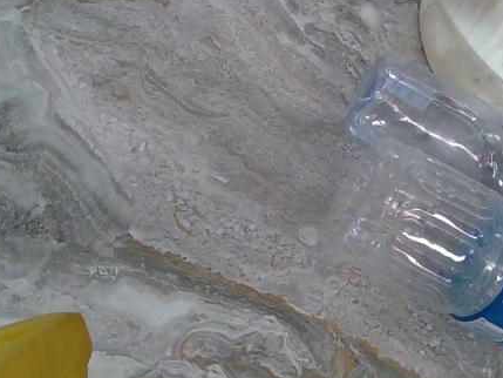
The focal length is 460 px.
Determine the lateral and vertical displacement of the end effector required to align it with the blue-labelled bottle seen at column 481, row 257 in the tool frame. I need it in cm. right 6.9 and down 4.7
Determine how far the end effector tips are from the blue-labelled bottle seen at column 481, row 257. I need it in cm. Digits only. 12.2
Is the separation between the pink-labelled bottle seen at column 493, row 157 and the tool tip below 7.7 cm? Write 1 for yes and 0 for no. 0
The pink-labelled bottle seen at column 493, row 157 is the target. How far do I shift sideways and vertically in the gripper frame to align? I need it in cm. right 9.0 and down 2.6
